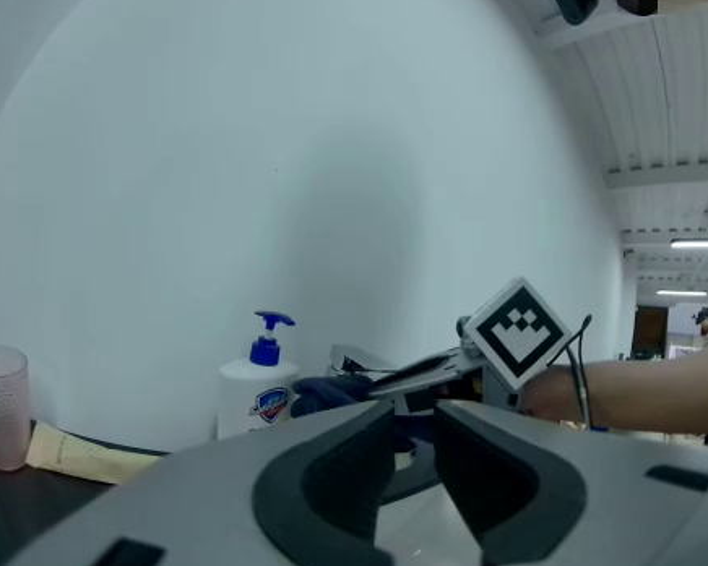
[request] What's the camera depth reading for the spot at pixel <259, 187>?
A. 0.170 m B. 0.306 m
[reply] B.
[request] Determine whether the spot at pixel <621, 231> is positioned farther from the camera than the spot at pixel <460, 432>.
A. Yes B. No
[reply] A.
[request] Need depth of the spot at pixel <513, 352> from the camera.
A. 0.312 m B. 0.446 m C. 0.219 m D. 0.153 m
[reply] D.
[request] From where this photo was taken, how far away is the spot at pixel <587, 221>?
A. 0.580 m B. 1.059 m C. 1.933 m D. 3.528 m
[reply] B.
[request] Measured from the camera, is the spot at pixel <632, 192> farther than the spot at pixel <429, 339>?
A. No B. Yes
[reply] B.
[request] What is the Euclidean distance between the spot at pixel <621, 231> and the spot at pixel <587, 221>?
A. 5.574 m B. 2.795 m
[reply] B.
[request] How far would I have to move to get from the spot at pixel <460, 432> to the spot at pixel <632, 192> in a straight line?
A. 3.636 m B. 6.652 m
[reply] A.
